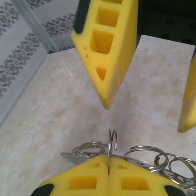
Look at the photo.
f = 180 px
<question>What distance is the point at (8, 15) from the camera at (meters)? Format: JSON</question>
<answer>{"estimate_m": 0.699}</answer>
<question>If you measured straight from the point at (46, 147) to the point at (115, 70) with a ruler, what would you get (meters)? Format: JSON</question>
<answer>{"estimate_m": 0.403}</answer>
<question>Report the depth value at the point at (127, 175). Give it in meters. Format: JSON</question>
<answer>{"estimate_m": 0.071}</answer>
